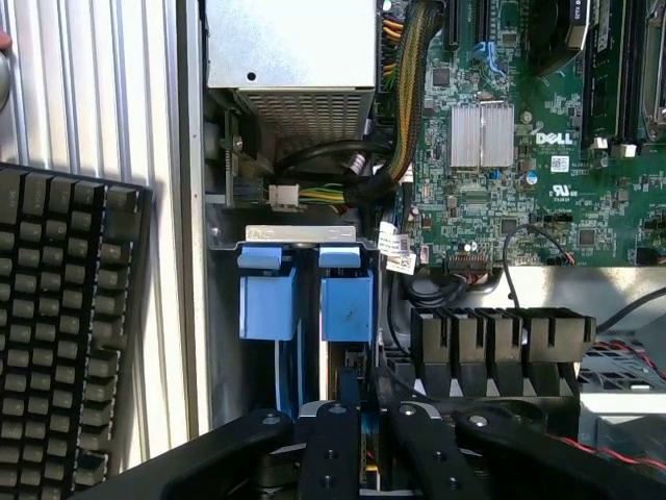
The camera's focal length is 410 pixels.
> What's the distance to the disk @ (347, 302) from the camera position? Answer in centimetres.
Approximately 16.8cm.
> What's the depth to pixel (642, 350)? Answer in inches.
Approximately 10.9in.
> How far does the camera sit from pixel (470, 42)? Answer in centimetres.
Approximately 28.8cm.
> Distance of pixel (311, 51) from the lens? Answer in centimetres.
Approximately 15.1cm.
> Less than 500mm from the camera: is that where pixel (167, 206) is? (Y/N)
Y.
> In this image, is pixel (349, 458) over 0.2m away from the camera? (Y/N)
N.
